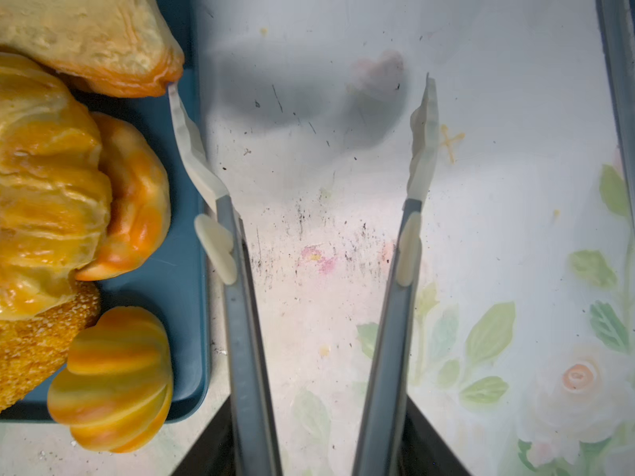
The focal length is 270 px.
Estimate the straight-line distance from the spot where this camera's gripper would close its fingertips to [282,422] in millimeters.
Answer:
154

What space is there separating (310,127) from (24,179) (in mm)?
160

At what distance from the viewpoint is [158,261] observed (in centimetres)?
20.1

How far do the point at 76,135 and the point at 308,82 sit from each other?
0.143 meters

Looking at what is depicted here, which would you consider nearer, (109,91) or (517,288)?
(109,91)

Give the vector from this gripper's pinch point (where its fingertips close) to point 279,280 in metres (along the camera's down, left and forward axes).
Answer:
(-0.023, 0.027, 0.115)

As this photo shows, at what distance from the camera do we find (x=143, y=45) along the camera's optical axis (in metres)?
0.138

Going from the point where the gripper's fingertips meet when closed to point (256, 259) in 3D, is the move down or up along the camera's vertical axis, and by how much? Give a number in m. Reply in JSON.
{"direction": "up", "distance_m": 0.038}

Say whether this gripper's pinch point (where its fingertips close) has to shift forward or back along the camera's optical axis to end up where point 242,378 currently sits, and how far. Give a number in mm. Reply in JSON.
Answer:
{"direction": "back", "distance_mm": 20}

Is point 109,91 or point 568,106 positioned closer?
point 109,91

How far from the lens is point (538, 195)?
8.01 inches

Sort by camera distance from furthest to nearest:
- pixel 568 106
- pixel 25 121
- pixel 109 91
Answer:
1. pixel 568 106
2. pixel 109 91
3. pixel 25 121

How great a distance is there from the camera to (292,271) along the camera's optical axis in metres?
0.206

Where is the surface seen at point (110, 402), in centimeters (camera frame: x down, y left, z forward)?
(9.4, 12.7, 15.7)

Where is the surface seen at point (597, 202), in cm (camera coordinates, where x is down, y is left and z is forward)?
(-2.5, -20.8, 20.4)

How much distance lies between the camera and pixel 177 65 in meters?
0.150

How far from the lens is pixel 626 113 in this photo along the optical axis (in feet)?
0.658

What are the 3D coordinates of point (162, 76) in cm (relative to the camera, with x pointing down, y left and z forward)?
(-8.2, 8.4, 14.7)

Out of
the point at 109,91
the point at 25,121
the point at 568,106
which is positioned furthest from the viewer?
the point at 568,106

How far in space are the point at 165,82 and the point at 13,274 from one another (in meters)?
0.120

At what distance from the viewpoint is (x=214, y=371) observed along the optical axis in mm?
213

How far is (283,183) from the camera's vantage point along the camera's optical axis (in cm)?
20.1

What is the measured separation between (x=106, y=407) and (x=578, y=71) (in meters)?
0.377

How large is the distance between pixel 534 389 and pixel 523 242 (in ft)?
0.372

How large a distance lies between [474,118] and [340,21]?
0.376 feet

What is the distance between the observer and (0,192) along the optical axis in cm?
12.7
